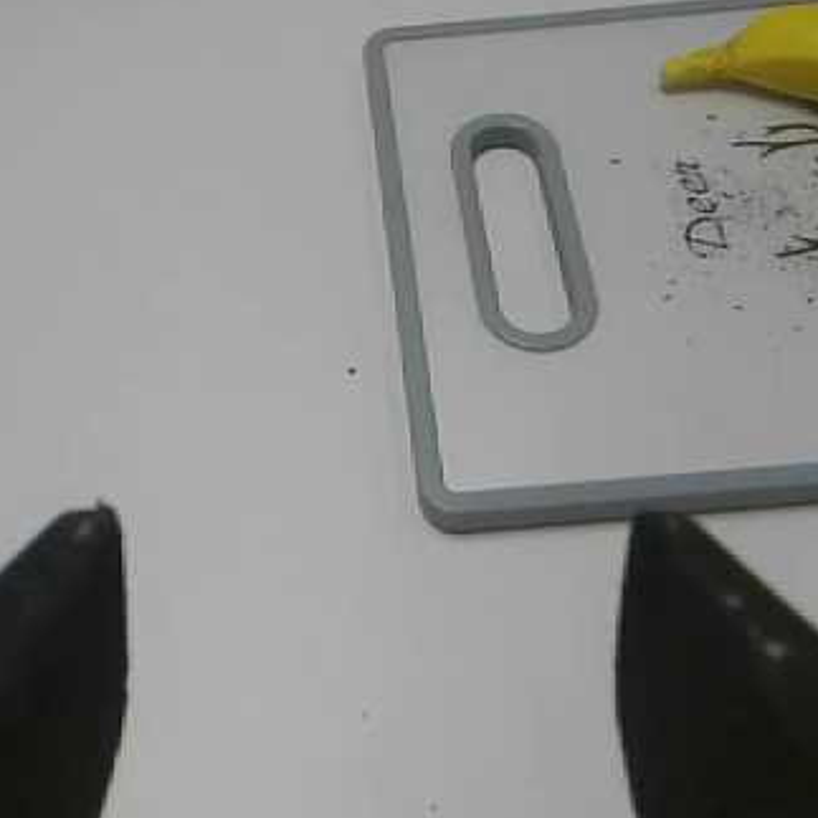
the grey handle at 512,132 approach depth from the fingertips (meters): 0.362
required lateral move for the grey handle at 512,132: right
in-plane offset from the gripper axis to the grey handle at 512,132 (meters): right by 0.058, then down by 0.043
